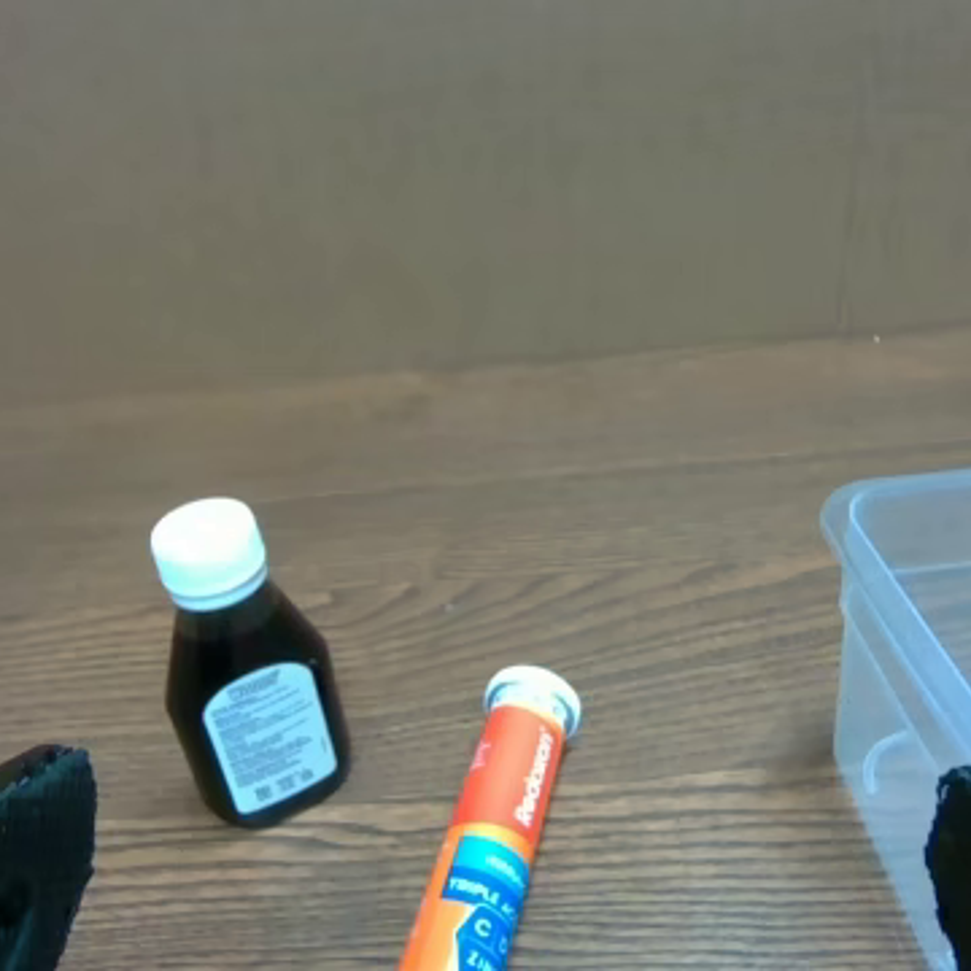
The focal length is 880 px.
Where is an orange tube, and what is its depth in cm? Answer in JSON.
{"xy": [505, 826], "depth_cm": 25.5}
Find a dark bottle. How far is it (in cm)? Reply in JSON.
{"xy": [249, 672], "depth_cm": 26.4}
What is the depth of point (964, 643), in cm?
29.4
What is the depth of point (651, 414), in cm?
53.3
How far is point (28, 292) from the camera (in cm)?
58.0
